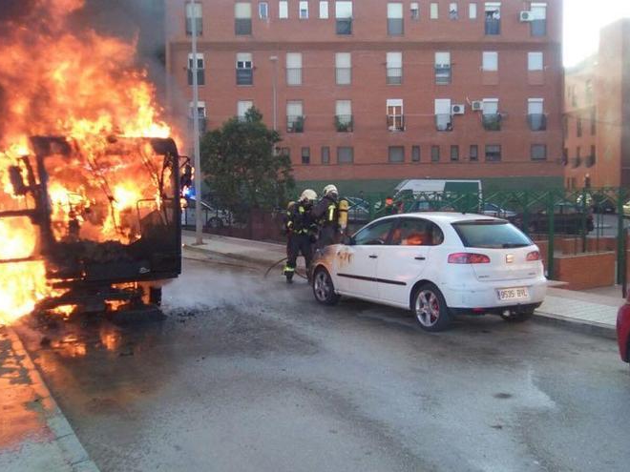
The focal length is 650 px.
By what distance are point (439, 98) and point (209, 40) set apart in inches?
543

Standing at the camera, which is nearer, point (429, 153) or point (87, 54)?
point (87, 54)

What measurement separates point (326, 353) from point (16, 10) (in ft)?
19.7

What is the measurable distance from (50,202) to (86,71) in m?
2.27

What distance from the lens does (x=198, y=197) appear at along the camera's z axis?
19.6m

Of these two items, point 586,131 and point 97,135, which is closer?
point 97,135

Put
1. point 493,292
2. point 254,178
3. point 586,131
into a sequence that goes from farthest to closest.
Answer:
point 586,131 > point 254,178 > point 493,292

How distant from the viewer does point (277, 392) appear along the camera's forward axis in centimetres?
534

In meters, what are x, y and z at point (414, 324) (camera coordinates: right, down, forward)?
(1.23, 1.09, 8.00)

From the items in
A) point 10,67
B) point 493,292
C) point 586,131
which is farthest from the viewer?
point 586,131

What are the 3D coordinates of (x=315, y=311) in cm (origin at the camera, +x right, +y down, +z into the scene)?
(1, 104, 907)

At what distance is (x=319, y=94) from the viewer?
38.2 m

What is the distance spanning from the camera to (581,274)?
1182cm

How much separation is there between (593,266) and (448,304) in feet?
19.6

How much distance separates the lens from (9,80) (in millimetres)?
8537

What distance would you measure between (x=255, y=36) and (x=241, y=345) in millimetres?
33105

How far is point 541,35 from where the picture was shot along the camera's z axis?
1523 inches

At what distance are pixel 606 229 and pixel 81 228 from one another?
1028cm

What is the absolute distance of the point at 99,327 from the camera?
26.4 feet

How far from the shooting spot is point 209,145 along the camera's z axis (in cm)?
2187

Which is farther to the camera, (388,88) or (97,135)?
(388,88)

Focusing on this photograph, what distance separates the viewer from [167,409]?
4.96 metres

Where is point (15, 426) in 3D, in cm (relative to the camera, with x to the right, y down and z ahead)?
(-200, 128, 443)
